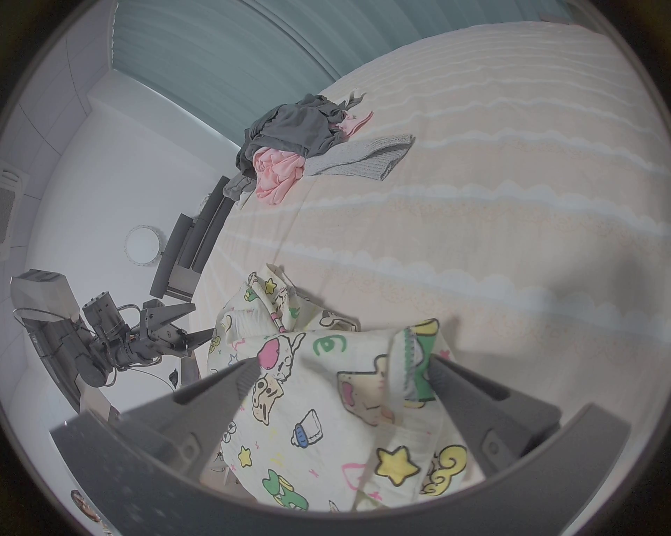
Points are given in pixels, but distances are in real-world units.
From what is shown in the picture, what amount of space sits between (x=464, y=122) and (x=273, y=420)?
1.163ft

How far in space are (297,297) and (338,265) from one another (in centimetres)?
5.5

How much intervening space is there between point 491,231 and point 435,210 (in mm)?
50

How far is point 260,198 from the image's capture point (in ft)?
1.305

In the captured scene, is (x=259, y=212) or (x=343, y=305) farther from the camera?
(x=259, y=212)

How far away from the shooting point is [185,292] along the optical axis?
75.82 inches

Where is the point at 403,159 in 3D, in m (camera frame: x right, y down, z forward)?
(0.080, -0.127, 0.185)

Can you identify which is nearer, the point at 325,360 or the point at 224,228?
the point at 325,360

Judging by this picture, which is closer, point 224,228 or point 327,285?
point 327,285

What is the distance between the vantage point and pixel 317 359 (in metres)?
0.098

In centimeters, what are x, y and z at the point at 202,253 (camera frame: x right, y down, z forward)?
(-155.0, -16.5, 183.1)

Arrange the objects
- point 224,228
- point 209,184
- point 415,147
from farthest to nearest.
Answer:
1. point 209,184
2. point 224,228
3. point 415,147

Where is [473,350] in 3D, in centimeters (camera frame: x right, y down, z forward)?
(8.3, 5.0, 8.7)

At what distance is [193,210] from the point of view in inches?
71.25

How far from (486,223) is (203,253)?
2.395 meters

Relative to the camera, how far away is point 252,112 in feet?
4.345

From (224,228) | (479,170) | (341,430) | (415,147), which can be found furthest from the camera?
(224,228)

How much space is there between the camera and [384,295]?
5.59 inches

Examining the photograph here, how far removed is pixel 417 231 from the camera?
0.143 m

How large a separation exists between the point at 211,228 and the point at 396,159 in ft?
7.489

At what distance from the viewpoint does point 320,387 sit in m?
0.092

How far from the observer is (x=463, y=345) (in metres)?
0.092

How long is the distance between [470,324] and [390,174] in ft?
0.566
